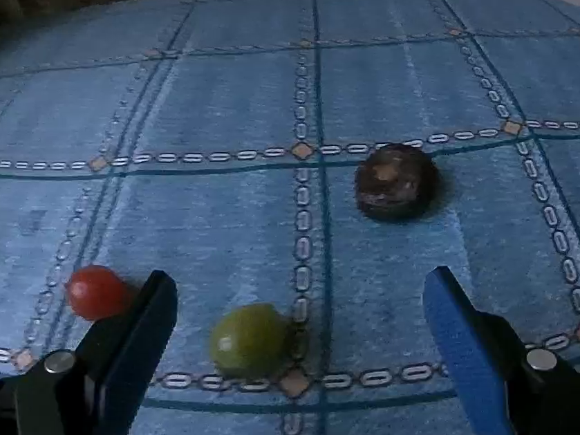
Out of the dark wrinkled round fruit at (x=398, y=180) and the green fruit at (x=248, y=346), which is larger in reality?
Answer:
the dark wrinkled round fruit
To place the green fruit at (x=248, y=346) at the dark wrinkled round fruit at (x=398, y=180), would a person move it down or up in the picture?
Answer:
up
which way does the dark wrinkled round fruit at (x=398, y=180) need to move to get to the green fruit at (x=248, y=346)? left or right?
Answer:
left
